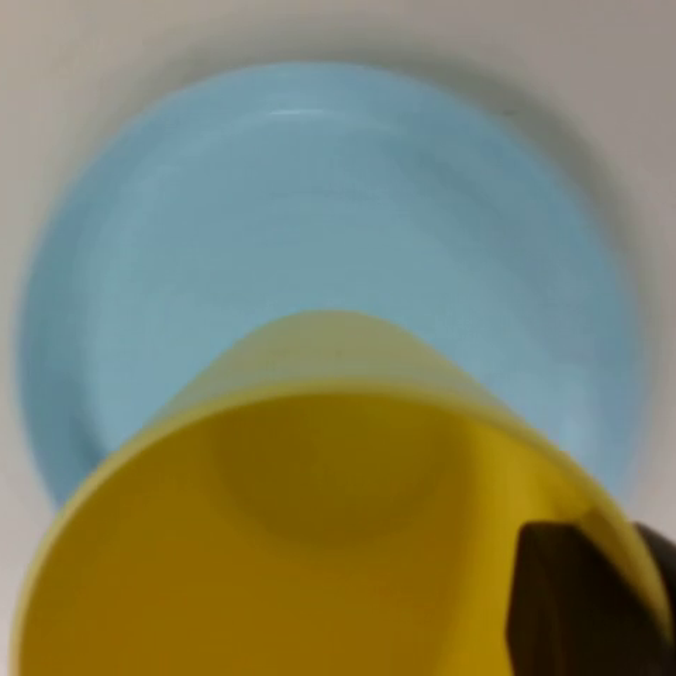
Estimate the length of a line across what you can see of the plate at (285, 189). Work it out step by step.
Real size ≈ 20.2 cm
Edge pixels: (28, 285), (623, 276)
Size in pixels = √((623 − 28)² + (285 − 276)²) = 595 px
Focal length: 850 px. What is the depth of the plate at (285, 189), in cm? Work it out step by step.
Distance from the camera = focal length × real size ÷ size in pixels = 850 × 20.2 ÷ 595 = 28.9 cm
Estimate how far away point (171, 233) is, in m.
0.30
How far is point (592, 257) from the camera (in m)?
0.28
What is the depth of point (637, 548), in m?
0.10
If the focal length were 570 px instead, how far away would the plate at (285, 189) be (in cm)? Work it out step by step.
Distance from the camera = focal length × real size ÷ size in pixels = 570 × 20.2 ÷ 595 = 19.4 cm
